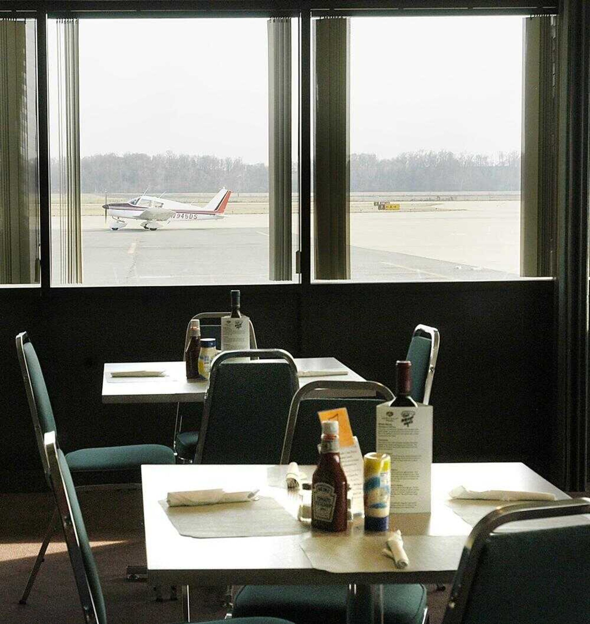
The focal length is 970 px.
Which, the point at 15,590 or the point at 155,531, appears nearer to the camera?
the point at 155,531

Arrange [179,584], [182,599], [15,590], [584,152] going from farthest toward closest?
[584,152] > [15,590] > [182,599] > [179,584]

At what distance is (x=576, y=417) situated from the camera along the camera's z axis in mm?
5387

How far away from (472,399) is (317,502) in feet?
12.4

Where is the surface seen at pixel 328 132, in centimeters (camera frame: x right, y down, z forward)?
(19, -101, 542)

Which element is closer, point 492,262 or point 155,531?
point 155,531

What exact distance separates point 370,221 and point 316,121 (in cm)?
64

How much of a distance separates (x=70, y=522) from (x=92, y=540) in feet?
9.18

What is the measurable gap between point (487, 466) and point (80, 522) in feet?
3.45

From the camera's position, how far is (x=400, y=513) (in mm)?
2021

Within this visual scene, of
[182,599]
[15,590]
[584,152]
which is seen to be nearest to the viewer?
[182,599]

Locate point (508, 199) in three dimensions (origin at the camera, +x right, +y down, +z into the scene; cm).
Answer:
(123, -65, 557)

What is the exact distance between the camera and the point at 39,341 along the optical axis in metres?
5.27

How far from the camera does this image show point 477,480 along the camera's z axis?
2.28 metres

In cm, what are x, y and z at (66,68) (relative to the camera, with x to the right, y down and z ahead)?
(-124, -132, 526)

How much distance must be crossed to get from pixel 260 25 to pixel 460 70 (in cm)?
116

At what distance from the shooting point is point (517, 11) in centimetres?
543

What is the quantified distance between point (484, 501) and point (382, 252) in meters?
3.44

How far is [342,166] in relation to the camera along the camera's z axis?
544 centimetres

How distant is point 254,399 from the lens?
332 centimetres

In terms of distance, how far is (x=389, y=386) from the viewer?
212 inches

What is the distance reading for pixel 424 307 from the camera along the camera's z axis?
546cm
